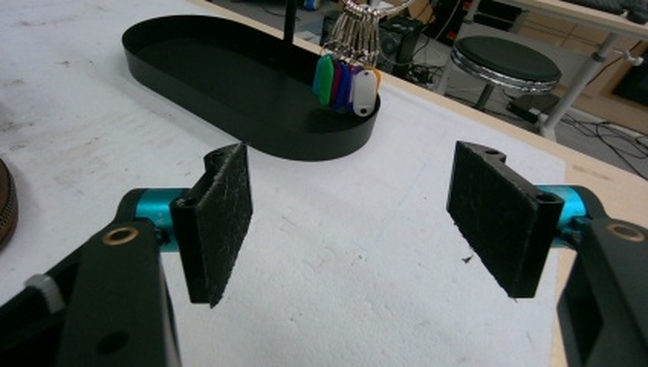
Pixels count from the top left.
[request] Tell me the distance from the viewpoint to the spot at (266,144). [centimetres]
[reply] Around 28 cm.
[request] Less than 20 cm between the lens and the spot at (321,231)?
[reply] No.
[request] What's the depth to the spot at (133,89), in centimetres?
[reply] Around 33 cm.
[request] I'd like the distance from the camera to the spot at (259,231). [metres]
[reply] Around 0.23 m.
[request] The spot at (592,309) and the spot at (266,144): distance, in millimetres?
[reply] Around 247 mm.
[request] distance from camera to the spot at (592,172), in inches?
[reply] Around 14 in.
